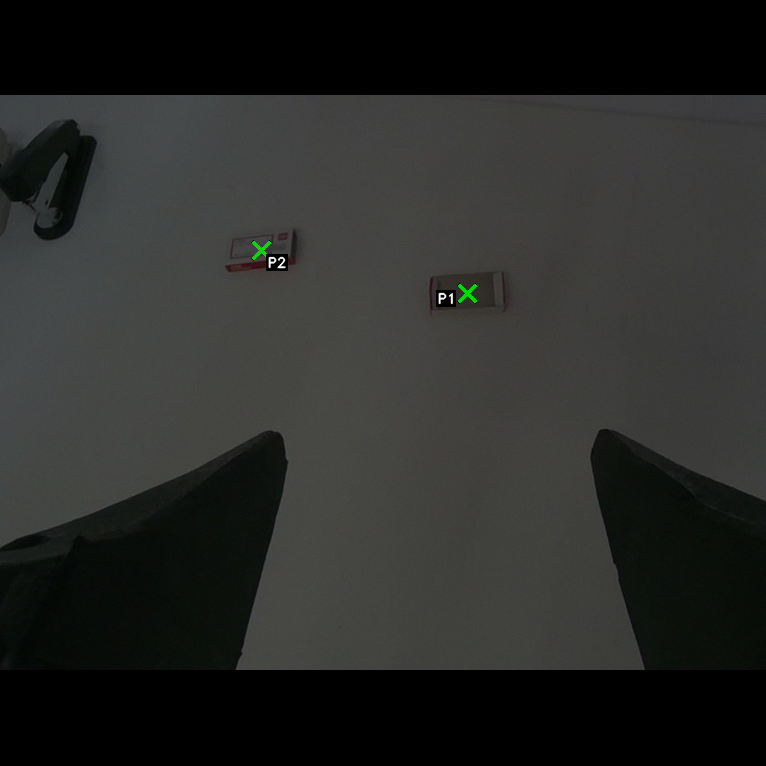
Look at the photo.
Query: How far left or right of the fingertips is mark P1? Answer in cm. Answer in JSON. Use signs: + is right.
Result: {"right_cm": 2.5}
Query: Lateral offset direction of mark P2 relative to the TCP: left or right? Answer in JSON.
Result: {"result": "left"}
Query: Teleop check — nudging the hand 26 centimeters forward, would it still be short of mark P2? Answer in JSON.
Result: {"result": true}
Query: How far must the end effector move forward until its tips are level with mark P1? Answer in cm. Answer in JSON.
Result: {"result_cm": 27.9}
